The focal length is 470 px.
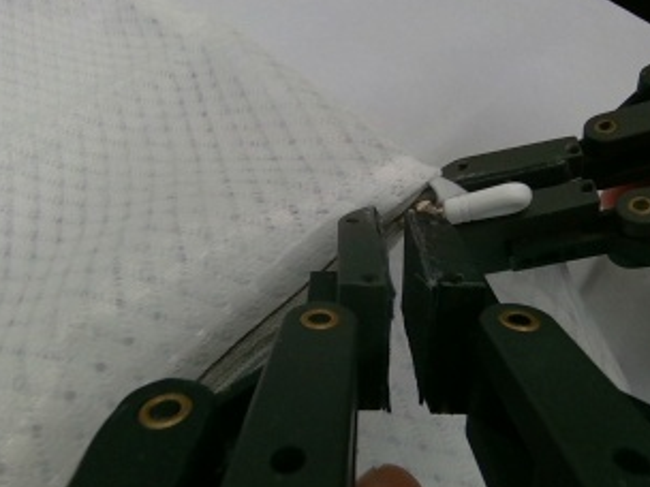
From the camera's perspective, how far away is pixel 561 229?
4.77 inches

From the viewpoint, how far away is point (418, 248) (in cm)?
8.5

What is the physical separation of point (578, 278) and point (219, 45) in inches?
6.82

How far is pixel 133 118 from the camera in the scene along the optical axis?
0.175m

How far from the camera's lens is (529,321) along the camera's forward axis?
0.069 meters

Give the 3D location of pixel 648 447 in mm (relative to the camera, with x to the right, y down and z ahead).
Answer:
(34, 21, 47)

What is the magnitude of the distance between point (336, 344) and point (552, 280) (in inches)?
5.00

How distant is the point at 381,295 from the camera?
0.078 m

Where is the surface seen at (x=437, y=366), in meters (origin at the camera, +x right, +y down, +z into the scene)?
(0.019, 0.021, 0.077)

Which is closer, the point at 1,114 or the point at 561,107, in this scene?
the point at 1,114

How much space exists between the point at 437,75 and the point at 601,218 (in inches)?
4.99

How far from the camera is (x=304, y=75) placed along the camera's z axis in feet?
0.644

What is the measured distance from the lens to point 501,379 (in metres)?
0.061

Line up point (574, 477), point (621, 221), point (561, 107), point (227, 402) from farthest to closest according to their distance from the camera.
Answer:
point (561, 107) > point (621, 221) > point (227, 402) > point (574, 477)

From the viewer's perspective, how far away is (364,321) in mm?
78

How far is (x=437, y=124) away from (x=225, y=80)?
9.1 centimetres

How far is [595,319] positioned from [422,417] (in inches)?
3.03

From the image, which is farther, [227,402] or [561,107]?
[561,107]

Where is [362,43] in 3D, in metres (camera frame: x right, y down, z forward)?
(0.018, -0.095, 0.219)

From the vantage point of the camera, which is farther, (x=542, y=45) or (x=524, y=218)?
(x=542, y=45)

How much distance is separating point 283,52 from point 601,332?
16.9 centimetres

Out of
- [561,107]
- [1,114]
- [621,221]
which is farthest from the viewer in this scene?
[561,107]

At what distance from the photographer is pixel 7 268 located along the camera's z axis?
139mm
